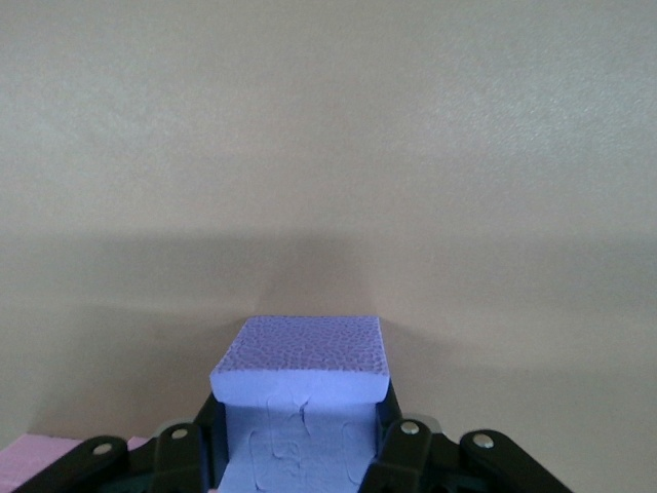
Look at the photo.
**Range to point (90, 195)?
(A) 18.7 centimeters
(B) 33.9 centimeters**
A

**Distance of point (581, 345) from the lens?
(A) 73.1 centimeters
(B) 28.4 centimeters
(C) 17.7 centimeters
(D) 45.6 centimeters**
C

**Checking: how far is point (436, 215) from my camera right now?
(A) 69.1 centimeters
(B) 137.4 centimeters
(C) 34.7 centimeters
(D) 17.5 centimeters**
D

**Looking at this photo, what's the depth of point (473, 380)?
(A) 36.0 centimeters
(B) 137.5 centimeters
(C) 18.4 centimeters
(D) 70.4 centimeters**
C

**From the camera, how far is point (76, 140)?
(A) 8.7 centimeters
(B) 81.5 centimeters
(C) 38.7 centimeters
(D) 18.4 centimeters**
D

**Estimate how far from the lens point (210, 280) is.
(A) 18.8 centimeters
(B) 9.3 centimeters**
A

